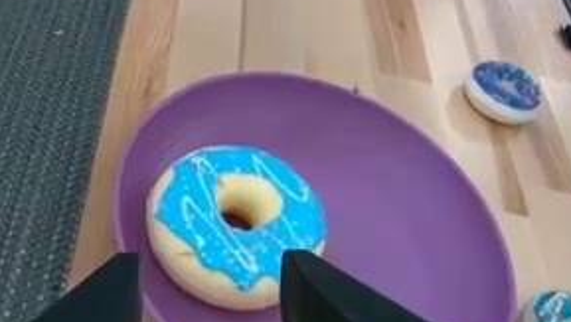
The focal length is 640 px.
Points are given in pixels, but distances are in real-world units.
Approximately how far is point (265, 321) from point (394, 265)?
0.08m

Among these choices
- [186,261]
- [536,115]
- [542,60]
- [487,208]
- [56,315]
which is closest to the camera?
[56,315]

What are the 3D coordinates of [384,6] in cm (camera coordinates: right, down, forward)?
(7.0, -11.4, 49.7)

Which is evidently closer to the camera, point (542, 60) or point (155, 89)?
point (155, 89)

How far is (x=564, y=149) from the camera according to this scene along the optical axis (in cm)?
45.3

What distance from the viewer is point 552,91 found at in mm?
495

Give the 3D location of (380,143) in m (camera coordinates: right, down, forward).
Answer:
(0.051, -0.010, 0.376)

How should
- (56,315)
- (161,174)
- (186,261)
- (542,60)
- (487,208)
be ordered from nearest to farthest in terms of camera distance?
(56,315)
(186,261)
(161,174)
(487,208)
(542,60)

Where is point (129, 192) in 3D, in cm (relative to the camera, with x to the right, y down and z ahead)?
(-7.3, 1.5, 29.0)

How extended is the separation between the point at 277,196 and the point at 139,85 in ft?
0.39

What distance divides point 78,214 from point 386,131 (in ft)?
0.58

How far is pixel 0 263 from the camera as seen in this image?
0.869 feet

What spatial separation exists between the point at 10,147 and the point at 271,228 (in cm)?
13.7

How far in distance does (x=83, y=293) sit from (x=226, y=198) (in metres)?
0.21

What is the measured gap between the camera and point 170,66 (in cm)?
38.2

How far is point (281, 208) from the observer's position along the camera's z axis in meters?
0.30

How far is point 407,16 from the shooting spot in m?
0.50

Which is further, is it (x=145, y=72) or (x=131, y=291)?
(x=145, y=72)

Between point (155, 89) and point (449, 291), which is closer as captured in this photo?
point (449, 291)

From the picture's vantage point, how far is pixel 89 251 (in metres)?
0.29

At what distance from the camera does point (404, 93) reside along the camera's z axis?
1.434 ft

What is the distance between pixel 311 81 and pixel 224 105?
0.05 meters

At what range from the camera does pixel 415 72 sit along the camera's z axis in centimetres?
45.8
